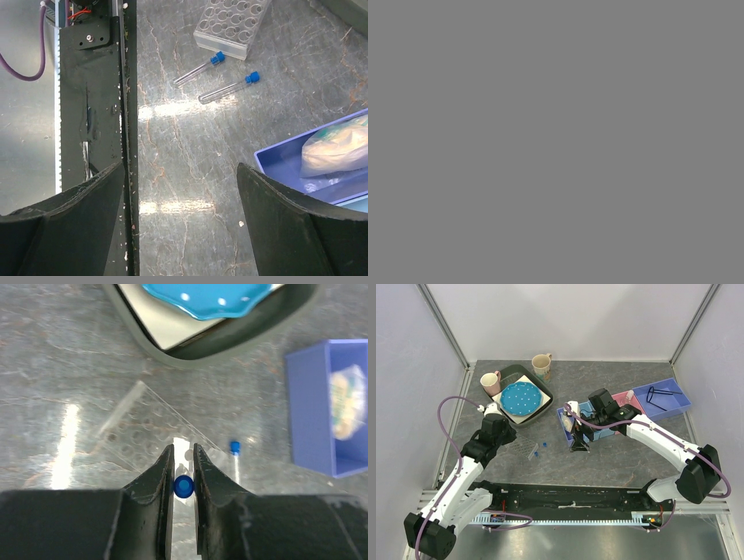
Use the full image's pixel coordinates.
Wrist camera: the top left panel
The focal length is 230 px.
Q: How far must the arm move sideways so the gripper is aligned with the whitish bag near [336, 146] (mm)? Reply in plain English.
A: Relative to the jaws, the side-to-side position of the whitish bag near [336, 146] is 145 mm right.
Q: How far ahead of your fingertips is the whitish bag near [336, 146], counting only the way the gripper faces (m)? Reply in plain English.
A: The axial distance from the jaws to the whitish bag near [336, 146] is 0.048 m.
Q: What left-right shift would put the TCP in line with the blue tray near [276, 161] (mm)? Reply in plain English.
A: The arm's lateral step to align the jaws with the blue tray near [276, 161] is 125 mm right.
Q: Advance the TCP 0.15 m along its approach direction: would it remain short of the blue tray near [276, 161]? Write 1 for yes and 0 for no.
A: 0
